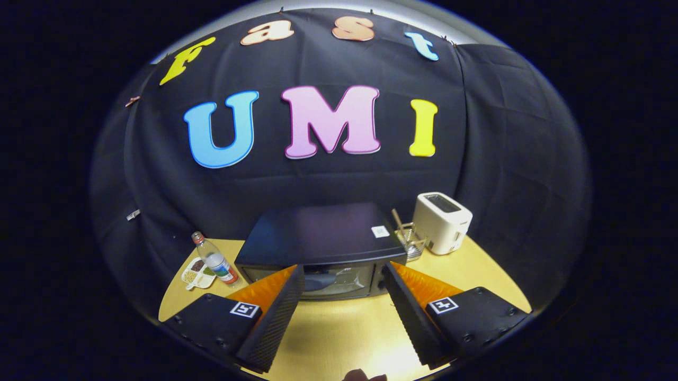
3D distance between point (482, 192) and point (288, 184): 1.001m
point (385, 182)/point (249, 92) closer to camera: point (249, 92)
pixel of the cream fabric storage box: no cream fabric storage box in view
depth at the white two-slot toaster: 0.444m
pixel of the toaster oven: (323, 248)
